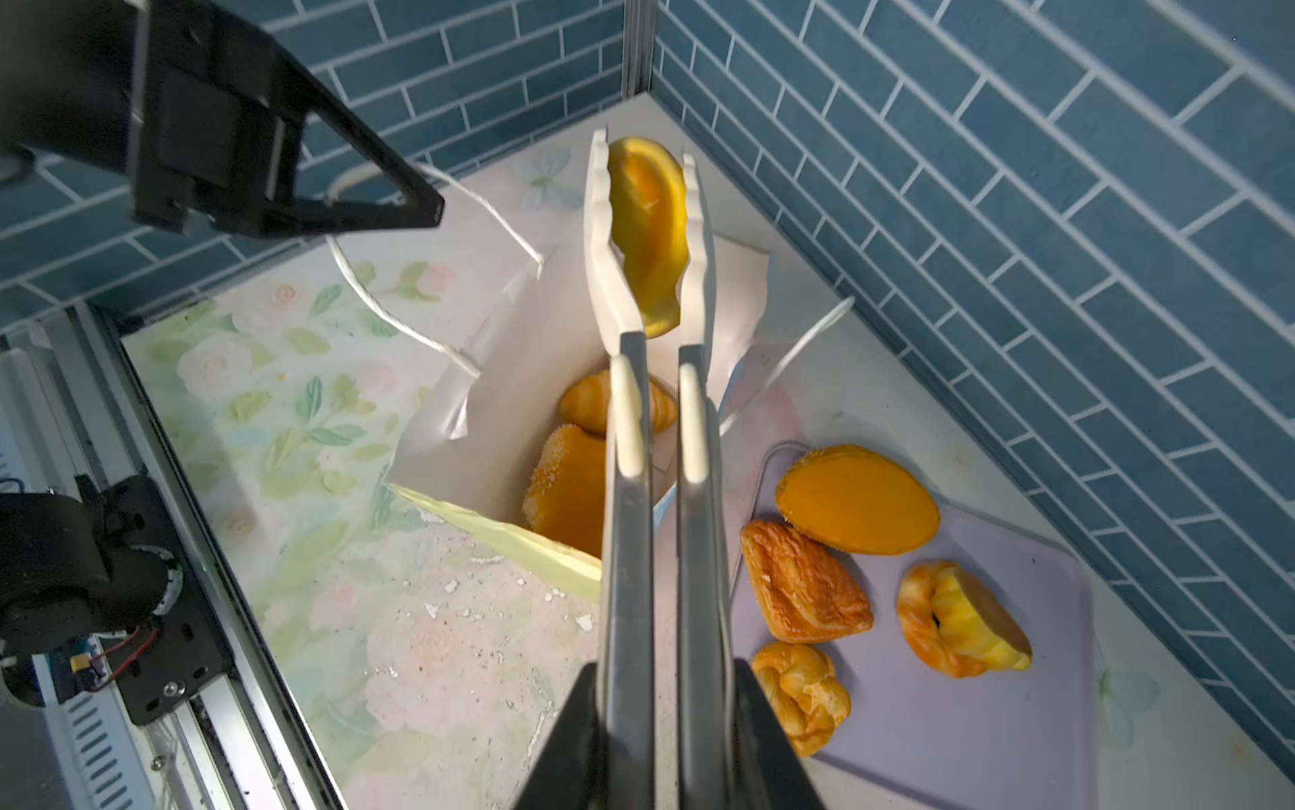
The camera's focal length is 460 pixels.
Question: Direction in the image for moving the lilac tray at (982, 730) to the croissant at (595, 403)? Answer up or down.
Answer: up

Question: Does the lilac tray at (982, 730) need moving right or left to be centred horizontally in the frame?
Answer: left

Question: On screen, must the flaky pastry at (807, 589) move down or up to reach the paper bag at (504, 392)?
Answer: up

